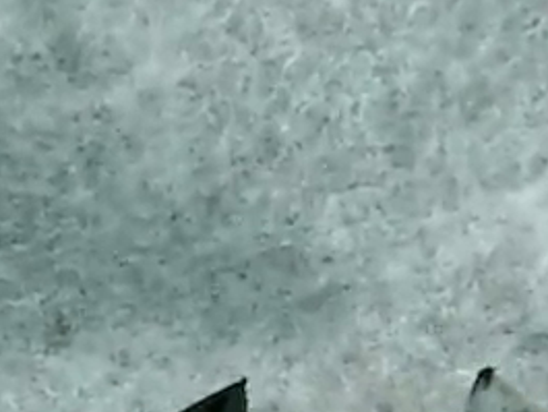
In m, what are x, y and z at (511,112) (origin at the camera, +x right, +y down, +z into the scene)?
(0.031, -0.012, 0.124)

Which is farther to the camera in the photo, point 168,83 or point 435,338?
point 435,338

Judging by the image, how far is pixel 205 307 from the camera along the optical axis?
13.6 centimetres

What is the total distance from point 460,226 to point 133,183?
46 mm

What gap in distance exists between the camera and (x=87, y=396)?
14.2cm

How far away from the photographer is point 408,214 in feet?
0.428

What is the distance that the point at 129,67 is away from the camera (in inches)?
4.68

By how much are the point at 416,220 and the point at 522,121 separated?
0.77 inches

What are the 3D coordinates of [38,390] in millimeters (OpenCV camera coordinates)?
(-36, 28, 142)

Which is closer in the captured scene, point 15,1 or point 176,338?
point 15,1

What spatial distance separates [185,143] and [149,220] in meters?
0.013

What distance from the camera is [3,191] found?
12.6 centimetres

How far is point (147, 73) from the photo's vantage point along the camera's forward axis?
0.392 feet

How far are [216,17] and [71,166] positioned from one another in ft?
0.091

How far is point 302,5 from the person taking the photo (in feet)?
0.382

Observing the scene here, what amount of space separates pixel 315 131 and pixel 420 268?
0.027m

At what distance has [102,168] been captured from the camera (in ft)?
0.411

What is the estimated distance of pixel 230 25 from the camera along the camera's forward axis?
117 mm

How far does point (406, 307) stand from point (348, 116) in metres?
0.032

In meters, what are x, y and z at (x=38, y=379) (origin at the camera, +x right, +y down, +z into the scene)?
(-0.036, 0.026, 0.140)

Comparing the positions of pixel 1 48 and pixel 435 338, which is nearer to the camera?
pixel 1 48
